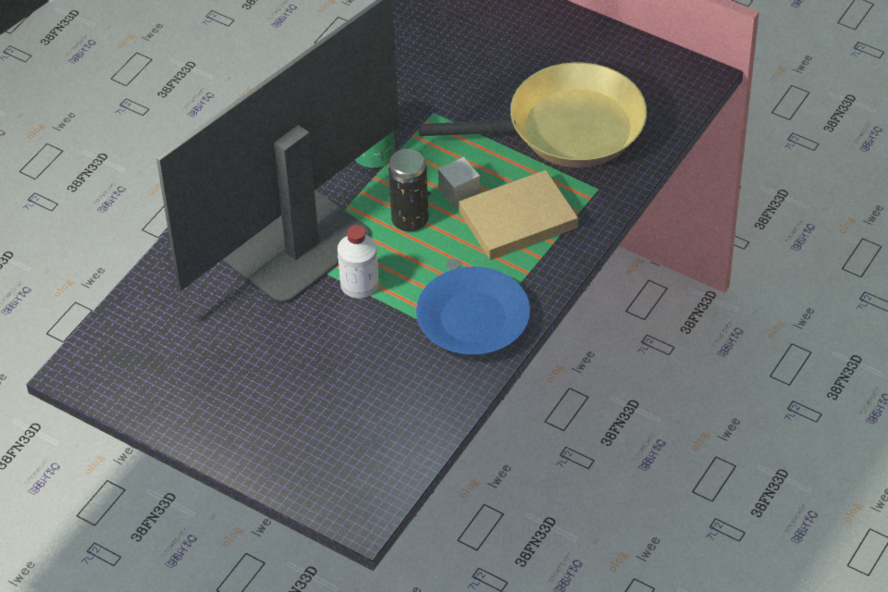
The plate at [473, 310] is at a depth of 403 cm.
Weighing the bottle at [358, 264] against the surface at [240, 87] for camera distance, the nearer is the bottle at [358, 264].
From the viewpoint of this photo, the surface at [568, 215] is 413 cm away.
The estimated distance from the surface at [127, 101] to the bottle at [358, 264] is 141 cm.
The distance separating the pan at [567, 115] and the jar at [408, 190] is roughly 40 cm.
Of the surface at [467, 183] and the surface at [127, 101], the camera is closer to the surface at [467, 183].
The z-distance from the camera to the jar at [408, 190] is 406 cm.
